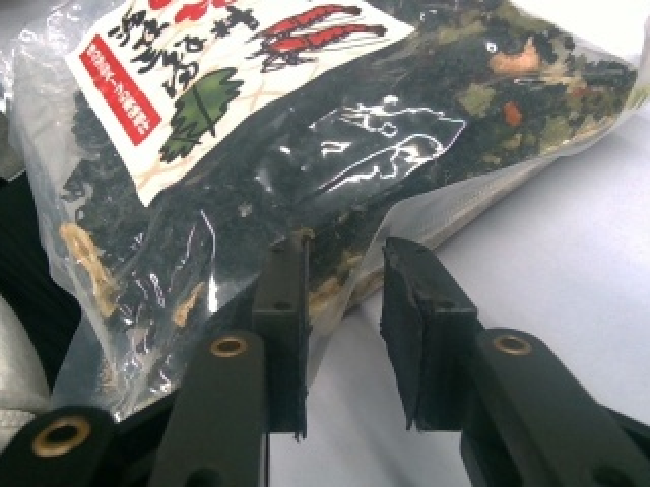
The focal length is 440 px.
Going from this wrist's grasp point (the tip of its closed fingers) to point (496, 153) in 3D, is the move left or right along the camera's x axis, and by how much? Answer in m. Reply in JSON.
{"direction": "right", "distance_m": 0.040}

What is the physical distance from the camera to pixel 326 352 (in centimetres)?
12.0

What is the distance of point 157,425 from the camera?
6.2cm

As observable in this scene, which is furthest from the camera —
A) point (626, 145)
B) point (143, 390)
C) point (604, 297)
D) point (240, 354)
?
point (626, 145)

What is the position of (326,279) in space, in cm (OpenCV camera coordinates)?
(0.0, 0.8, 10.5)

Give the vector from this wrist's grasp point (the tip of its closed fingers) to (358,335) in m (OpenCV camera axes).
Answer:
(0.005, 0.019, 0.008)

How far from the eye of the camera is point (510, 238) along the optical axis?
0.126m

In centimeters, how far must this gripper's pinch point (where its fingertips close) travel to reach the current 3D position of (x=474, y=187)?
4.1

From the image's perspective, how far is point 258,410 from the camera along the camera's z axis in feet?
0.178

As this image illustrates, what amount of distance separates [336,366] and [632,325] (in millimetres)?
73

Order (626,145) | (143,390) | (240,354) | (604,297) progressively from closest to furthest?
(240,354)
(143,390)
(604,297)
(626,145)

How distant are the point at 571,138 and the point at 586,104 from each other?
0.034ft

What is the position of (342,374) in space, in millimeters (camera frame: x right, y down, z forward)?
(4, 34, 116)

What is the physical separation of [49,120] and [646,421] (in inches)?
8.64

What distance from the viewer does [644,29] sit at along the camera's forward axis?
15.1 cm

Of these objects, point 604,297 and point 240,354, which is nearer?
point 240,354

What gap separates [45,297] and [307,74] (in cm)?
22.1

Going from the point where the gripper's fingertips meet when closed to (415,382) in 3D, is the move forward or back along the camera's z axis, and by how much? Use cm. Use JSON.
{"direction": "back", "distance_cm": 3.7}

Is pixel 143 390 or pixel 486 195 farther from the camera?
pixel 486 195

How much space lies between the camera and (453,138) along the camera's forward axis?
11.6 cm

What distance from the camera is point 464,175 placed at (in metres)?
0.115

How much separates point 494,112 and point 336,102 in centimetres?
4.3

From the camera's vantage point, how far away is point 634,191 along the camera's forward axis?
126 millimetres

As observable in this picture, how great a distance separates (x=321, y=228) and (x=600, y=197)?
0.266 feet

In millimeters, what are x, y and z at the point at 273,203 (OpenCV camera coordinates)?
(-13, -10, 114)

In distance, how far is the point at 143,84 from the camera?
16.0cm
